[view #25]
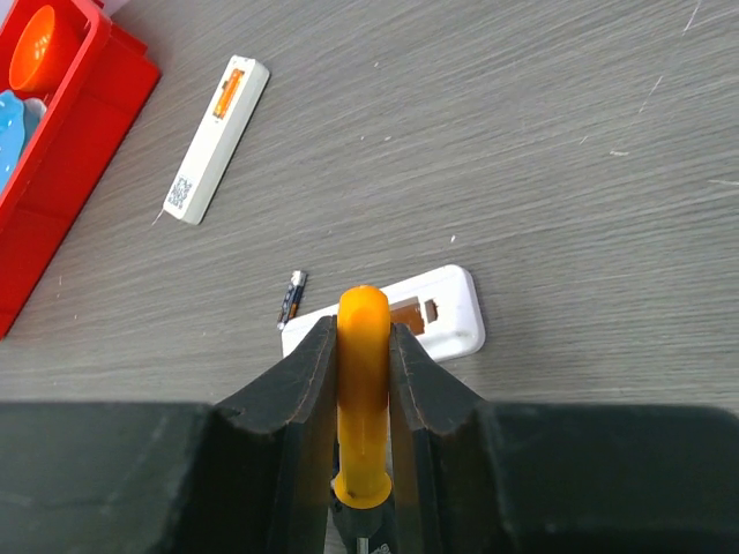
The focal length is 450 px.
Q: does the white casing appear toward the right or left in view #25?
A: Left
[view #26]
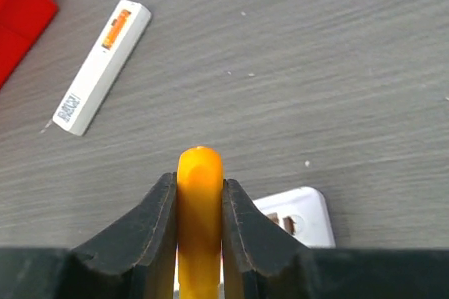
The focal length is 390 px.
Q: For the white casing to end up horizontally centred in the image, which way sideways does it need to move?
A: Right
